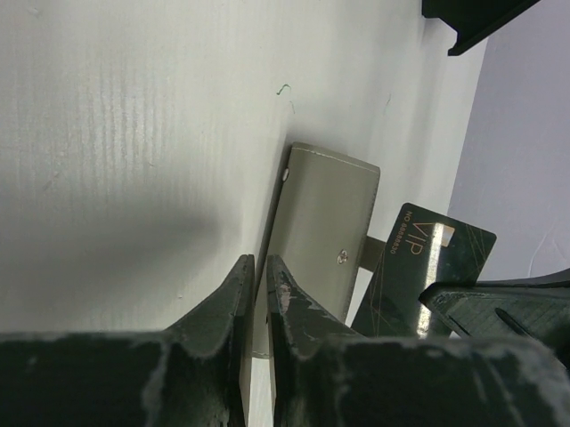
Kindly provide the distance between the point at (x=525, y=354) and the point at (x=21, y=47). (Unit: centimeters)
Answer: around 10.3 centimeters
Find the depth of the point at (x=460, y=121). (Unit: centimeters)
Answer: around 52.5 centimeters
What's the depth to the point at (x=21, y=47)? (Unit: centimeters)
Answer: around 8.1 centimeters
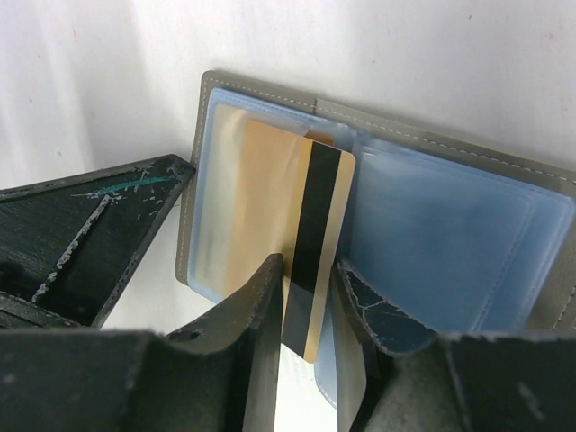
Kindly provide the distance between the point at (x=105, y=235) and the point at (x=517, y=58). (Unit: centimeters)
Answer: around 15.8 centimeters
Find the depth of the point at (x=105, y=235). (Unit: centimeters)
Answer: around 15.9 centimeters
What's the depth to the point at (x=261, y=105)? (Unit: centimeters)
Answer: around 15.7 centimeters
